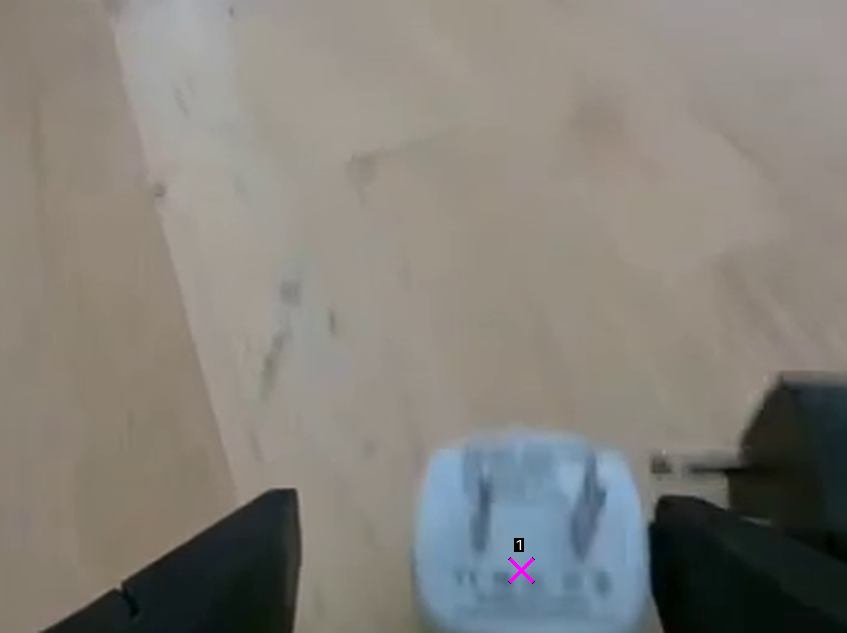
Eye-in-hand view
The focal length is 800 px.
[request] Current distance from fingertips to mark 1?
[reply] 18mm.
